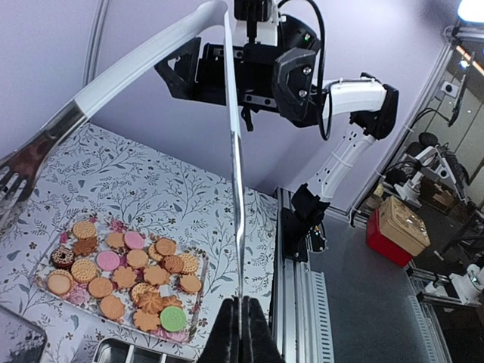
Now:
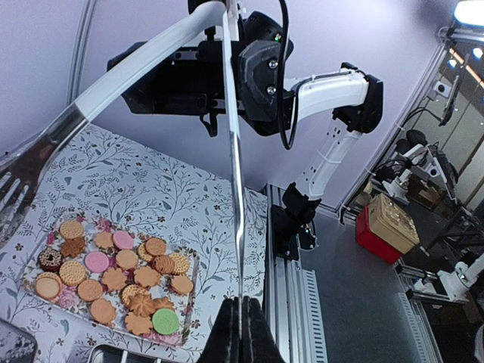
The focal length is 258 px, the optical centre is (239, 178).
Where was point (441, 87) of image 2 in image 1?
[448, 87]
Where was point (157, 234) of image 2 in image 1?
[168, 235]
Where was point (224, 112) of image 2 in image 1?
moved
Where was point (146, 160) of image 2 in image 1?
[158, 164]
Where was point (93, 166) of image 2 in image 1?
[106, 170]
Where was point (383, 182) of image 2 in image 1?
[395, 185]
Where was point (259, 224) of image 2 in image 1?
[269, 226]
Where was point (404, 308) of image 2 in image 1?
[414, 311]
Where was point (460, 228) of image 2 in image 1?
[474, 231]
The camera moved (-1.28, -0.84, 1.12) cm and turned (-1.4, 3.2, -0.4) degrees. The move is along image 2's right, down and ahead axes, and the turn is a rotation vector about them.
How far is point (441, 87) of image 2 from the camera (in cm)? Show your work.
Same point in image 1: (448, 87)
Lens distortion: too large to triangulate
Estimated depth ≈ 60.5 cm
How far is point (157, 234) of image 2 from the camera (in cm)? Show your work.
Same point in image 1: (168, 235)
Lens distortion: small
Without the rotation = (168, 235) rotated by (1.4, -3.2, 0.4) degrees = (152, 229)
Parallax in x = 152 - 157 = -5 px, too small to triangulate
Estimated depth ≈ 51.9 cm
